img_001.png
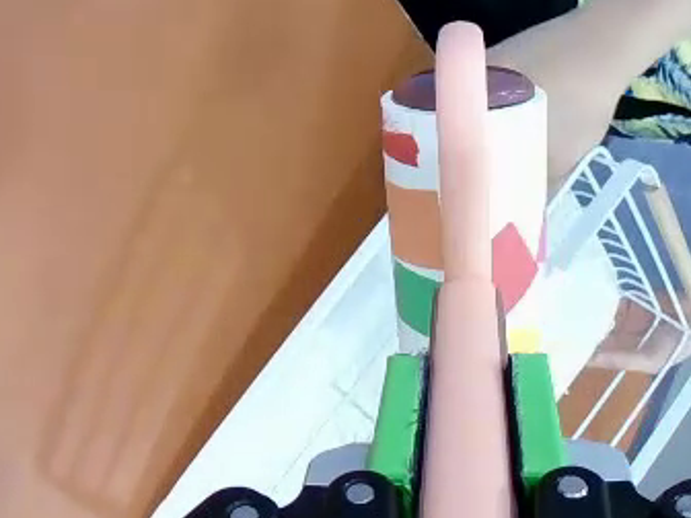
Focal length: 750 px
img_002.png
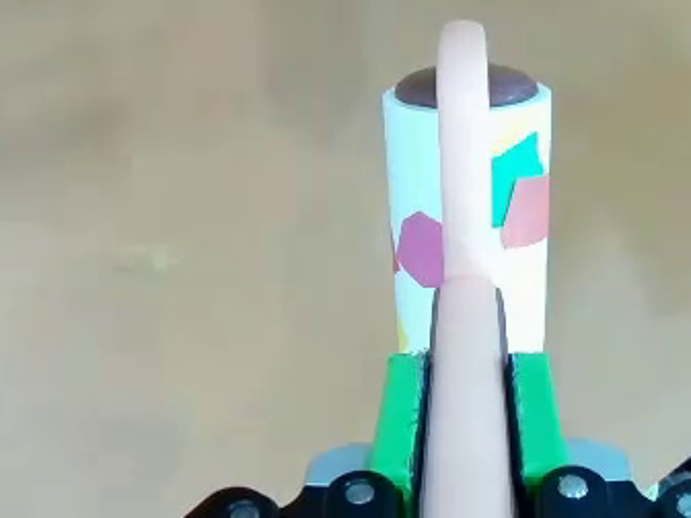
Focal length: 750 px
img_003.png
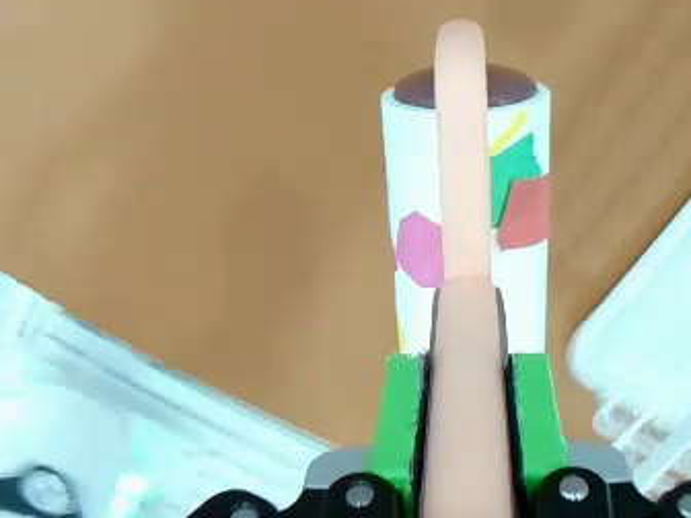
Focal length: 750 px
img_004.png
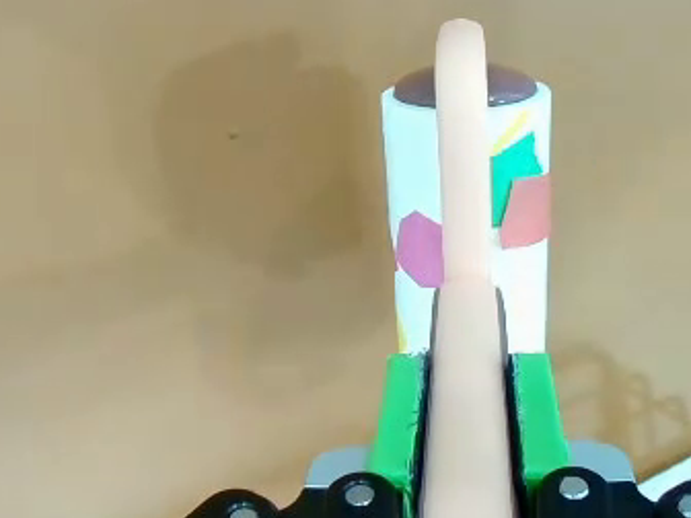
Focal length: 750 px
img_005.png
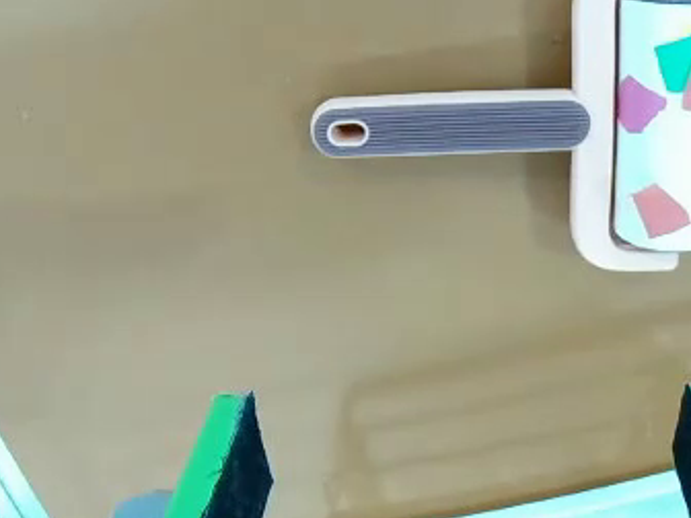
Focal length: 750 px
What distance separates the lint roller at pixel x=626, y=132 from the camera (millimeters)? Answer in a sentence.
It's roughly 269 mm from the lens.

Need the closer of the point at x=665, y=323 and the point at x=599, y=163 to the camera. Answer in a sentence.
I'd say the point at x=599, y=163.

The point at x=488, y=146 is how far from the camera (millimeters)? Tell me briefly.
Approximately 286 mm.

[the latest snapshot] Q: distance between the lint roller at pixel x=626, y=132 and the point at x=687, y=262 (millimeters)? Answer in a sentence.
The distance is about 96 mm.

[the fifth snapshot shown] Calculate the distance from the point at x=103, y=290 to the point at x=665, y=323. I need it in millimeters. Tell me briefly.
Best guess: 276 mm.

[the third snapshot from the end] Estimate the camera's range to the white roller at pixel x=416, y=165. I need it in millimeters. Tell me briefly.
169 mm.

